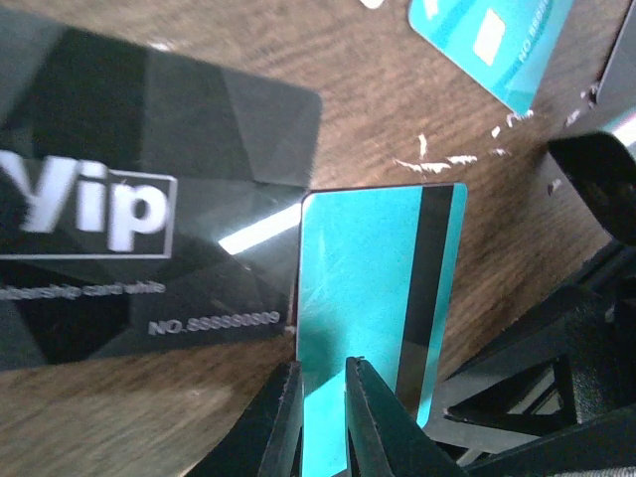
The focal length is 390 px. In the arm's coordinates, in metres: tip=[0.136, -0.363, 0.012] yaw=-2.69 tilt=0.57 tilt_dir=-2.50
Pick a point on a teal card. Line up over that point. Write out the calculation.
Teal card: at (379, 247)
Spot straight below the gripper: (315, 374)
Error right in the image ~ 0.019 m
Error up in the image ~ 0.031 m
Image right, in the arm's axes = (cos(yaw), sin(yaw)) = (cos(-2.69), sin(-2.69)) = (-0.900, -0.436)
Image up, in the arm's axes = (-sin(yaw), cos(yaw)) = (0.436, -0.900)
Move = error right * image right + error up * image up = 0.019 * (-0.900, -0.436) + 0.031 * (0.436, -0.900) = (-0.004, -0.036) m
Goal = tip + move = (0.136, -0.363) + (-0.004, -0.036) = (0.132, -0.399) m
Length of the move = sqrt((-0.004)**2 + (-0.036)**2) = 0.036 m
Lined up already (within 0.02 m)? 0.036 >= 0.02, so no
